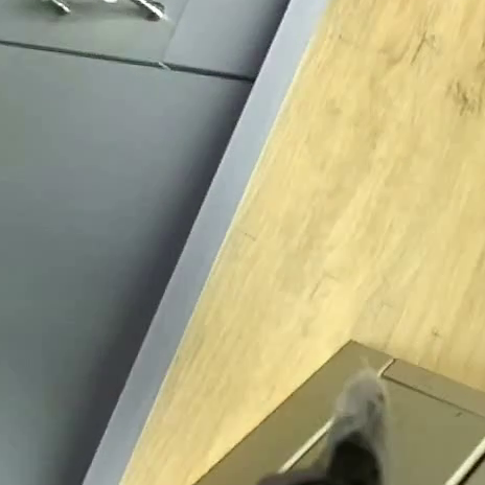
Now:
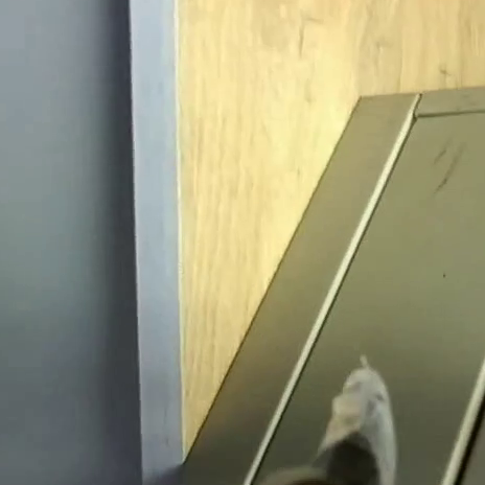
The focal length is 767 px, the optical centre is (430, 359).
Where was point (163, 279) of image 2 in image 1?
[122, 441]
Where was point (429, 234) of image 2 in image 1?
hidden
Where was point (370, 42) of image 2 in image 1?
[376, 301]
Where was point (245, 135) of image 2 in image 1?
[238, 349]
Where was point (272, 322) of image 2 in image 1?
out of view
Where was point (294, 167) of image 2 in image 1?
[270, 381]
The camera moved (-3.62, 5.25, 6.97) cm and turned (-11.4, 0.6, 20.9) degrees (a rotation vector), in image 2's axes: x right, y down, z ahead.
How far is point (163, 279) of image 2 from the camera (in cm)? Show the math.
In image 1: (122, 441)
Lens distortion: small
Corrected for the turn = (122, 441) rotated by (11.4, -0.6, -20.9) degrees = (139, 396)
Disparity in y = 396 - 279 = 117 px
Pixels from centre = 396 - 359 = 37 px
Depth = (focal length * move down - pixels from centre * move ahead) / disparity = (767 * 5.25 - 37 * 6.97) / 117 = (4026.75 - 257.89) / 117 = 3768.86 / 117 = 32.2 cm
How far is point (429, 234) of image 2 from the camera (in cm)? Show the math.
In image 1: hidden, so can't triangulate
Depth by eye ≈ 33.7 cm
